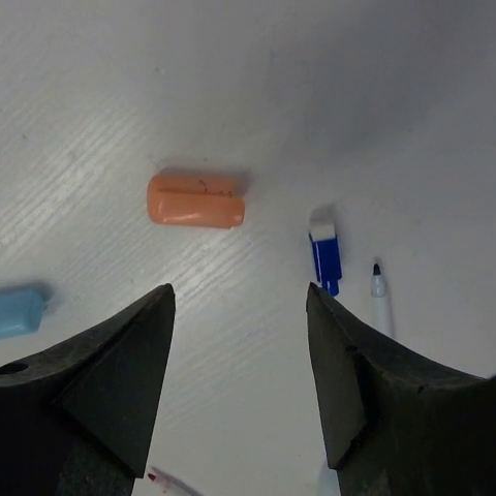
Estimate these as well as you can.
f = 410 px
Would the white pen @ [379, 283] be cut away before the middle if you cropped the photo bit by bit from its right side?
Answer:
Yes
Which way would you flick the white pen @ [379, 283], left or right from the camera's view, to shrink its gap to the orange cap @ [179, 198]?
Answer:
Left
